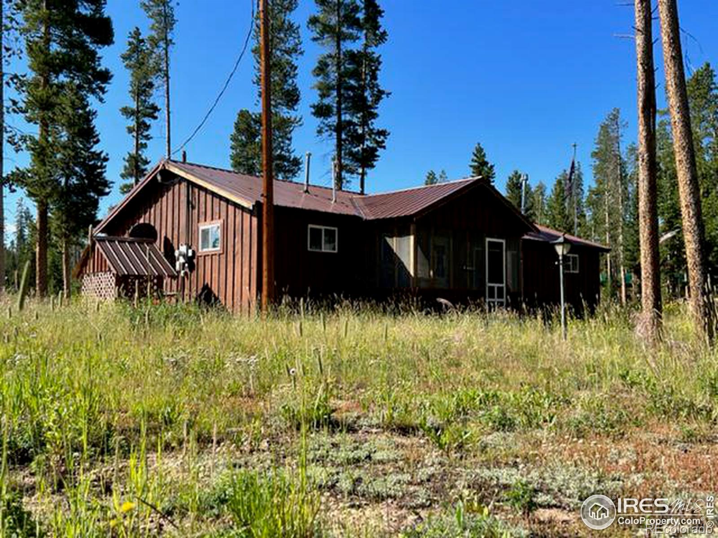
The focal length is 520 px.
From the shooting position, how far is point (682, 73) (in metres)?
8.30

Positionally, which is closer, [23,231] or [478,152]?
[478,152]

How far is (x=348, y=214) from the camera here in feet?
51.3

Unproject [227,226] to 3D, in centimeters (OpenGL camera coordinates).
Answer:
(-370, 120, -1474)

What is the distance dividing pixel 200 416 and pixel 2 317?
5002 mm

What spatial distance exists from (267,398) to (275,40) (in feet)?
89.0

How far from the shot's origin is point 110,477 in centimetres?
290

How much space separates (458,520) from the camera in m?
2.21

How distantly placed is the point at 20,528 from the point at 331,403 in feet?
9.97

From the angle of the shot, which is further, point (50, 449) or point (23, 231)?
point (23, 231)

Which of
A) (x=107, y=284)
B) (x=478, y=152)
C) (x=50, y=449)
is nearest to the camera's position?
(x=50, y=449)

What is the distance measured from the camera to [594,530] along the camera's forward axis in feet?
8.22

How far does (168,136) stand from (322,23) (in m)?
11.5

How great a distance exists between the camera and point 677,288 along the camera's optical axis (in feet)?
102

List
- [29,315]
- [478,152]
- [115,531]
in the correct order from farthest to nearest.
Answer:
[478,152], [29,315], [115,531]

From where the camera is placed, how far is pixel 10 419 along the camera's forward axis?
3225 millimetres

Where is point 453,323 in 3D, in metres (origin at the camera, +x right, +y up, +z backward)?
(1.91, -1.09, -10.52)

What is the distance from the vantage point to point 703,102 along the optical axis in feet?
123

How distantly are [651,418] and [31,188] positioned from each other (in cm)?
2393

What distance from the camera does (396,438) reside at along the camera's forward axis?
390 cm

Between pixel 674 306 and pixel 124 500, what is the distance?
15211mm

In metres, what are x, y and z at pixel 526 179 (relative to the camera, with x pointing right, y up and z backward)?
(9.37, 5.03, -29.23)

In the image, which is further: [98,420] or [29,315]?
[29,315]
